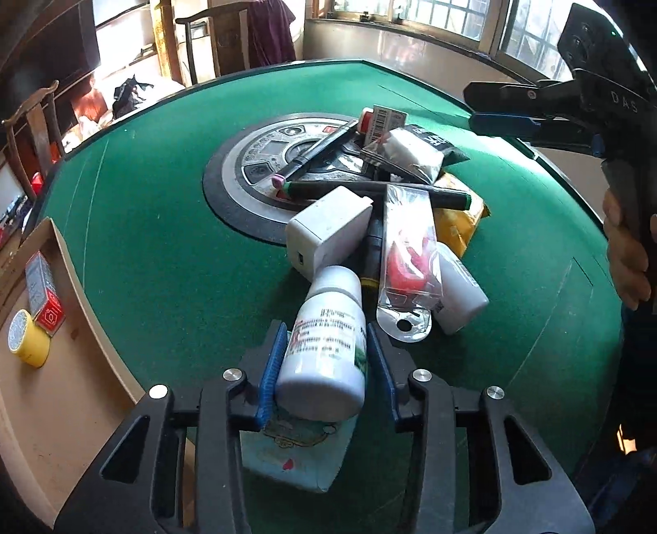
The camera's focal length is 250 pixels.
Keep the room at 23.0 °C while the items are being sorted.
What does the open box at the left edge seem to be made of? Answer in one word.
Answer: Cardboard
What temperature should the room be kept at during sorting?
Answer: 23.0 °C
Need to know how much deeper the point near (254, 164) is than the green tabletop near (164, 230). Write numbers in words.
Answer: Four centimetres
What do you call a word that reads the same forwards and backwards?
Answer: A palindrome
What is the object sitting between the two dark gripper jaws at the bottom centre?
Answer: It is a white bottle with a printed label.
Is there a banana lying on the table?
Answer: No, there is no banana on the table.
